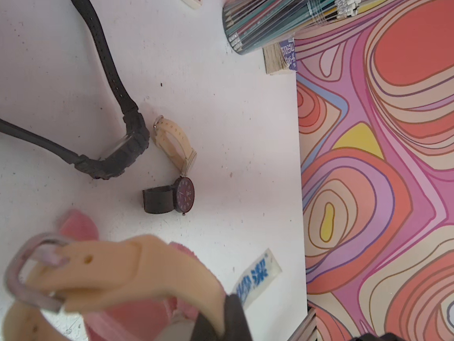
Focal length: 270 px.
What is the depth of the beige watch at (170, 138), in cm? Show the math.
Real size: about 6.5 cm
Edges: (155, 121), (192, 164)
Apparent size = sqrt((192 - 155)^2 + (164 - 121)^2) = 57 px
Depth = focal length * real size / apparent size = 270 * 6.5 / 57 = 30.8 cm
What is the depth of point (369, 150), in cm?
63.4
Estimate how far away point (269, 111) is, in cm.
55.6
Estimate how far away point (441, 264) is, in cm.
54.4
